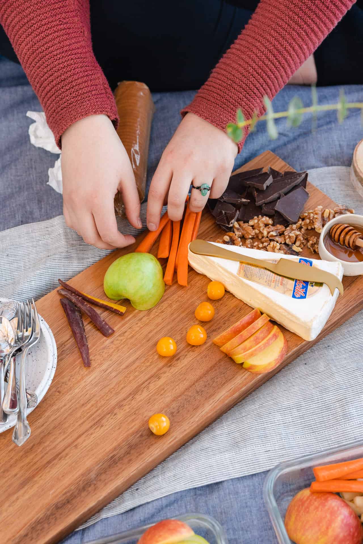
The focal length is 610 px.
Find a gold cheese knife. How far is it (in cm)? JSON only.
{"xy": [274, 267], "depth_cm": 70.7}
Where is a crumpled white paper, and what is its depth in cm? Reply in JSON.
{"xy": [47, 144], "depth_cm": 91.8}
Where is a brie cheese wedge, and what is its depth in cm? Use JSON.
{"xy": [274, 289], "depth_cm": 69.6}
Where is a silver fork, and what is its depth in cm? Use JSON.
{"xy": [21, 414], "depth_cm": 61.6}
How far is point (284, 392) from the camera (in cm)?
70.2
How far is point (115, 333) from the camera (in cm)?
71.7
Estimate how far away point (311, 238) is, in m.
0.763
